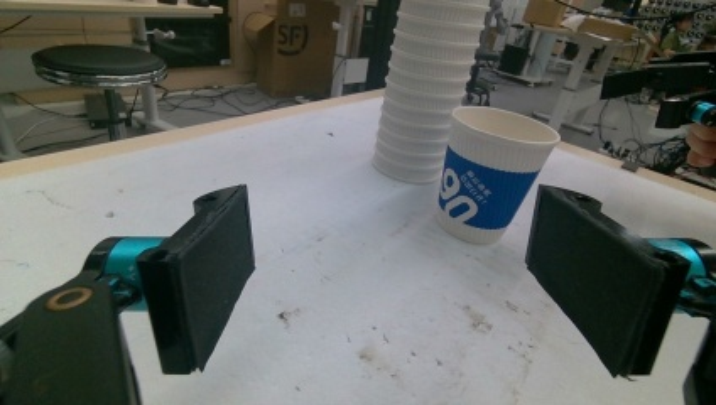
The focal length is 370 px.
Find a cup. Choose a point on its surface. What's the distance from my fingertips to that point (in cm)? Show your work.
Where the fingertips would meet: at (389, 226), depth: about 11.4 cm
Cup: at (493, 183), depth: about 26.2 cm
Ahead = object depth - fingertip depth = 26.2 - 11.4 = 14.8 cm
Right of the fingertips: about 8.7 cm
Down from the fingertips: about -2.1 cm
Total distance = sqrt(ahead^2 + right^2 + down^2) = sqrt(14.8^2 + 8.7^2 + (-2.1)^2) = 17.3 cm
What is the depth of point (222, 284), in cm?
8.6
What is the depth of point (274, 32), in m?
2.392
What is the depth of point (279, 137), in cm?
42.3
